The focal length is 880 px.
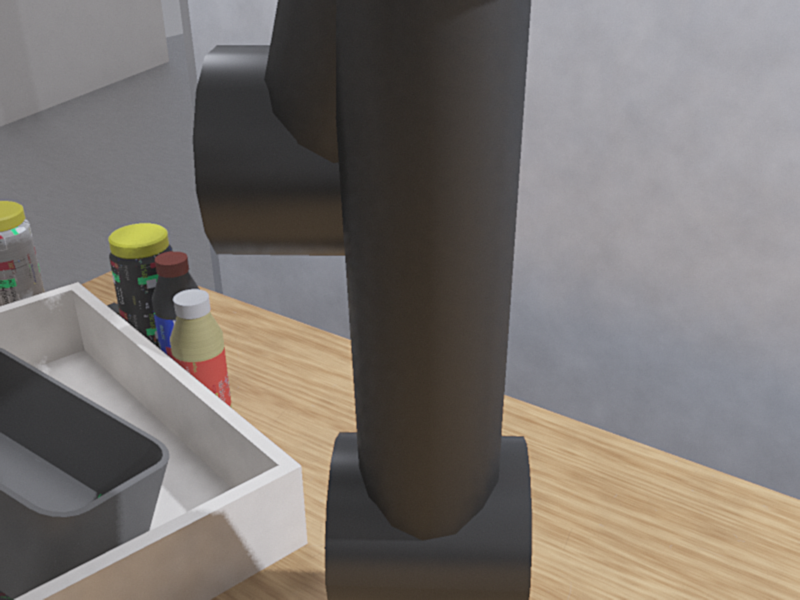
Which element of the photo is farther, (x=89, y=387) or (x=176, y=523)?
(x=89, y=387)

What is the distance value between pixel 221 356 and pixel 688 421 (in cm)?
49.5

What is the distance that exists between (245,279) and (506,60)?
3.202ft

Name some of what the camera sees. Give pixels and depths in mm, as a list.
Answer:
- bottle (200,343): 761 mm

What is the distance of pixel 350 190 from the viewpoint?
0.362 meters

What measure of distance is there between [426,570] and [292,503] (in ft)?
0.670

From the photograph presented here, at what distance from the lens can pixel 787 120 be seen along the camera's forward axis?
2.474 feet

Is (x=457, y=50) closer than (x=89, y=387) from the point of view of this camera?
Yes

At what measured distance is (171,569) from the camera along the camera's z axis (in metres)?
0.591

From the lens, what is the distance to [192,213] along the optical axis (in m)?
3.446

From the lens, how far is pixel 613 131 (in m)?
0.849

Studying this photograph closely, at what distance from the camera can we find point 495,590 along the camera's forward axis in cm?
46.7

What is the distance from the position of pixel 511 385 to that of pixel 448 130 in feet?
2.466

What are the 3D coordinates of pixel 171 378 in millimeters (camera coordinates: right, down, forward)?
(-197, 68, 755)

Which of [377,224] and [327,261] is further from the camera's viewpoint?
[327,261]

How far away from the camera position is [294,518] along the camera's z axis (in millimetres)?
655

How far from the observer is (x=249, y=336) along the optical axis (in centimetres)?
95.5

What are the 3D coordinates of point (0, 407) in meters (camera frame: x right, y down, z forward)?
(-0.331, 0.089, 0.725)
